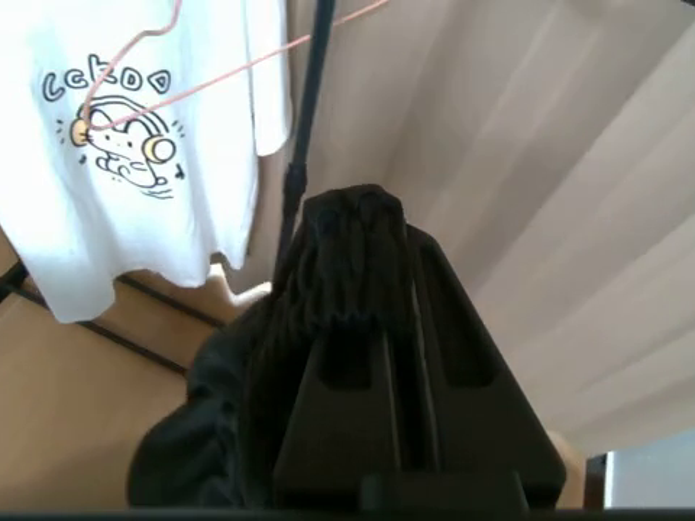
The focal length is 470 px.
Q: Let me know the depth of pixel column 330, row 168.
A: ~89.6 cm
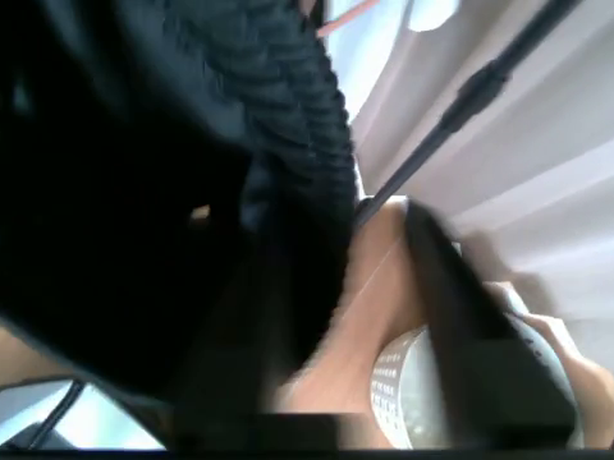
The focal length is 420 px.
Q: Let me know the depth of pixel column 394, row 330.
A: ~116.8 cm
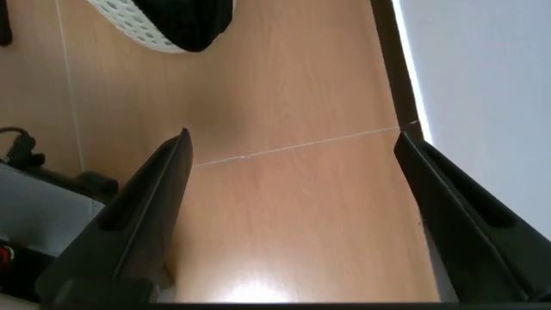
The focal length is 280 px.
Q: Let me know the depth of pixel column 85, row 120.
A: ~68.5 cm
